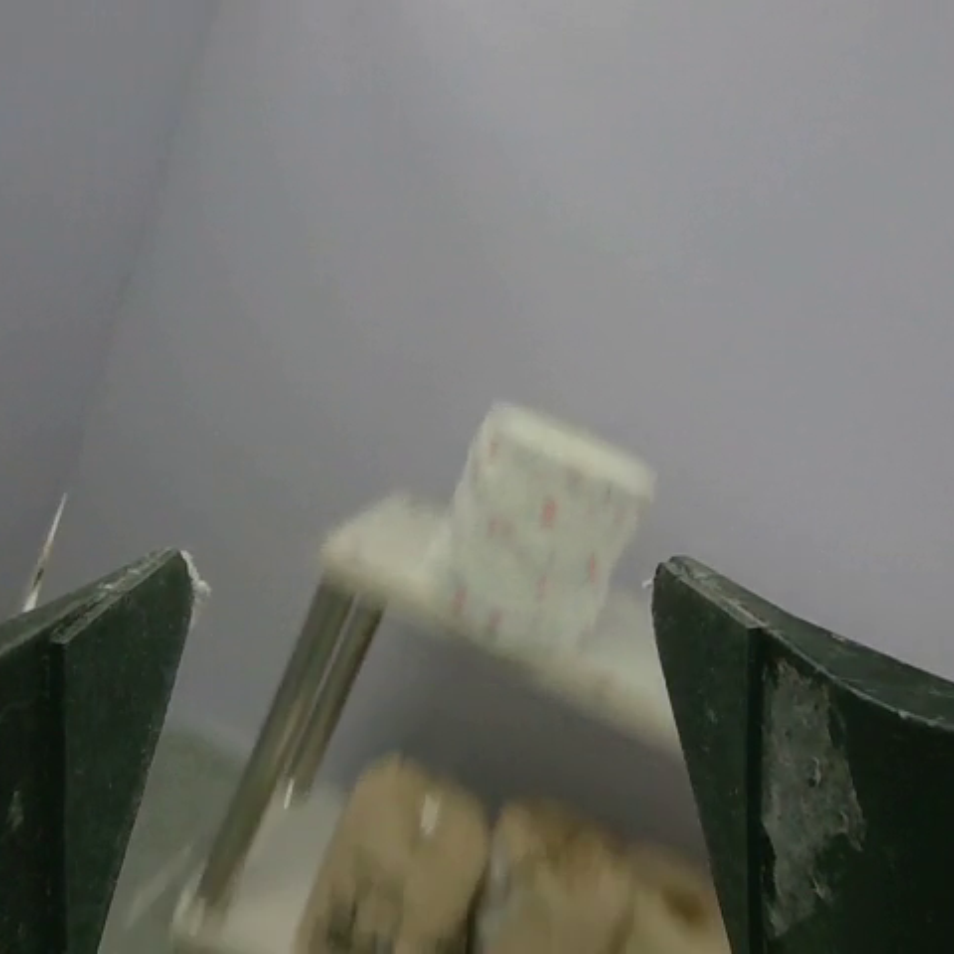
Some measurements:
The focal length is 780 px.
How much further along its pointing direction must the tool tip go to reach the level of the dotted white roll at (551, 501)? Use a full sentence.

Looking down the gripper's axis, the fingertips are behind the dotted white roll at (551, 501) by 0.181 m.

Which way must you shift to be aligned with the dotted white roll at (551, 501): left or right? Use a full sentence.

Aligning the TCP with the dotted white roll at (551, 501) requires a shift to the right.

